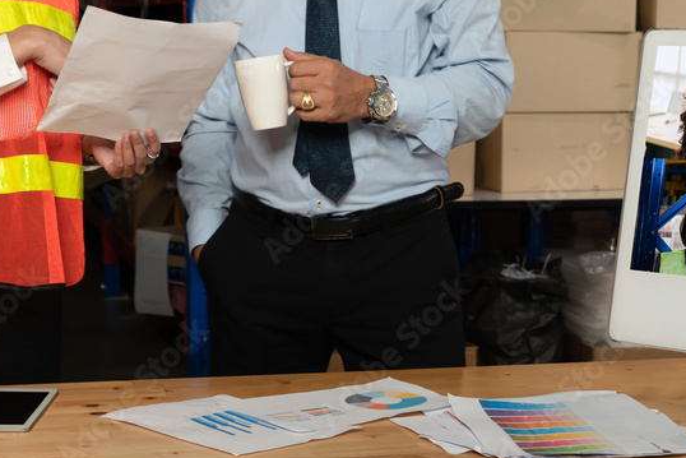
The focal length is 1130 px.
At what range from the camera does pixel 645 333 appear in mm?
1489

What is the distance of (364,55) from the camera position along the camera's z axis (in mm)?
1998

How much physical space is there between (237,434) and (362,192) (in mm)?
653

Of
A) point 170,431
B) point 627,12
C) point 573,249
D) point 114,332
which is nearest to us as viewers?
point 170,431

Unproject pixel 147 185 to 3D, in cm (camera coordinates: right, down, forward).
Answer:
(-82, -18, 486)

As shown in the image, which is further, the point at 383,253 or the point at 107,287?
the point at 107,287

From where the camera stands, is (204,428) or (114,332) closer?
(204,428)

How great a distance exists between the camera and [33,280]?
71.3 inches

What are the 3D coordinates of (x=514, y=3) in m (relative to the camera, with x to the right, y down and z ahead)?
(0.46, -0.60, 2.98)

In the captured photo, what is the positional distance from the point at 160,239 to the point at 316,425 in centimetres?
307

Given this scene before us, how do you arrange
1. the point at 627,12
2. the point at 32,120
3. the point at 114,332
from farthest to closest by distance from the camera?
the point at 114,332 > the point at 627,12 > the point at 32,120

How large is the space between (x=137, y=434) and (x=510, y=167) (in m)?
1.84

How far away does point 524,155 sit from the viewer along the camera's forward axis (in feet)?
10.0

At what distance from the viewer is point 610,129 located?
3.09 m

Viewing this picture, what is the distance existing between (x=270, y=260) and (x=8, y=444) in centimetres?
69

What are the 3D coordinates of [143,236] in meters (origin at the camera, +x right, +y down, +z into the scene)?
(-0.77, 0.03, 4.49)

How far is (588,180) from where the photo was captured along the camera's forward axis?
123 inches

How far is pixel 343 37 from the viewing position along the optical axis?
2004 mm

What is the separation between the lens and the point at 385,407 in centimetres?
150

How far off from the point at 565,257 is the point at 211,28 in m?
2.12

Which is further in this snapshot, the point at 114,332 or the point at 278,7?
the point at 114,332

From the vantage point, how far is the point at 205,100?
7.12ft

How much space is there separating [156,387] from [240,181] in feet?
1.70
